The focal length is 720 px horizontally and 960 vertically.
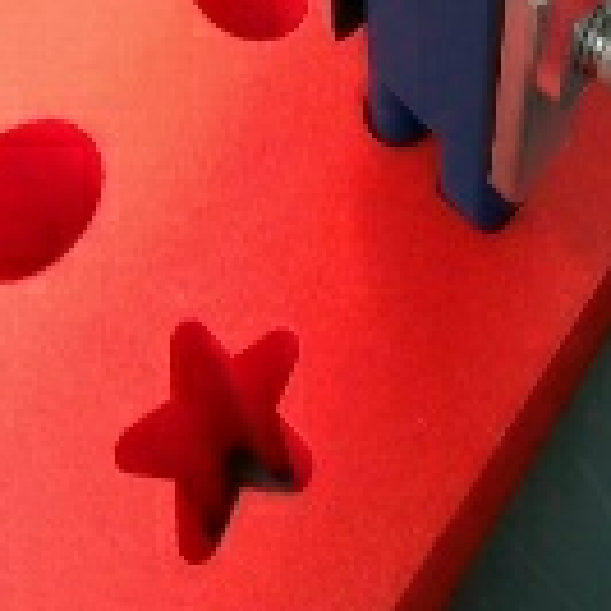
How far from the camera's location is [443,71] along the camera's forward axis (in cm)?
13.0

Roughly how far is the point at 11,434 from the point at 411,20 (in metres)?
0.096

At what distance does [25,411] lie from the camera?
0.483 ft

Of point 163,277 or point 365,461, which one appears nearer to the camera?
point 365,461

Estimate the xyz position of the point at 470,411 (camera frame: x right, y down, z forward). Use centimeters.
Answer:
(3.2, 1.5, 13.7)

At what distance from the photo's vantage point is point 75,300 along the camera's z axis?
0.155 meters

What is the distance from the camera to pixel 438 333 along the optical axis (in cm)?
14.2

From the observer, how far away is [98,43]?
183 mm

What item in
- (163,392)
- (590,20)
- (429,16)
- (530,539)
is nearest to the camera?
(590,20)

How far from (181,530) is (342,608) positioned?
32 millimetres

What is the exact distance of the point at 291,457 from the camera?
0.144 m

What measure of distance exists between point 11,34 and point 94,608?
11.2 centimetres

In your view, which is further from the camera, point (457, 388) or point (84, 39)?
point (84, 39)

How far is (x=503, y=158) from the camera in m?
0.126

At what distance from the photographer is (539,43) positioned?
0.105m

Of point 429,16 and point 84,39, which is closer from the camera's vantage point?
point 429,16

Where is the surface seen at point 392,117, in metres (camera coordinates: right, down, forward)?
(0.019, -0.031, 0.154)

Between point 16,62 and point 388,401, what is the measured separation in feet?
0.374

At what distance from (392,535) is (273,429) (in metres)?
0.037

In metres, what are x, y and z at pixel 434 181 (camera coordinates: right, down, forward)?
(0.029, -0.021, 0.155)

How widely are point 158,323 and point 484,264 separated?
6.7 cm

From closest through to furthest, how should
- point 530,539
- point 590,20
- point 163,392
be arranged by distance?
1. point 590,20
2. point 163,392
3. point 530,539

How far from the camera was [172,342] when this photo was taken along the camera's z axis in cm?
15.0
